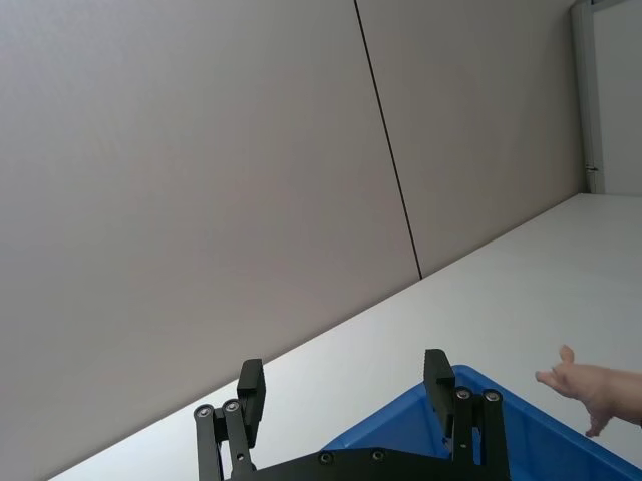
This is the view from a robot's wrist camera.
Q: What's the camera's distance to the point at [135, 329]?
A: Approximately 0.463 m
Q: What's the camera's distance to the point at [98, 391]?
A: Approximately 0.453 m
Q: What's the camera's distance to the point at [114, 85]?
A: Approximately 0.422 m
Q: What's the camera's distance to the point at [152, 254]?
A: Approximately 0.462 m
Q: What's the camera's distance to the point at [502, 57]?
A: Approximately 0.670 m
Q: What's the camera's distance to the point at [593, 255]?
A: Approximately 0.584 m
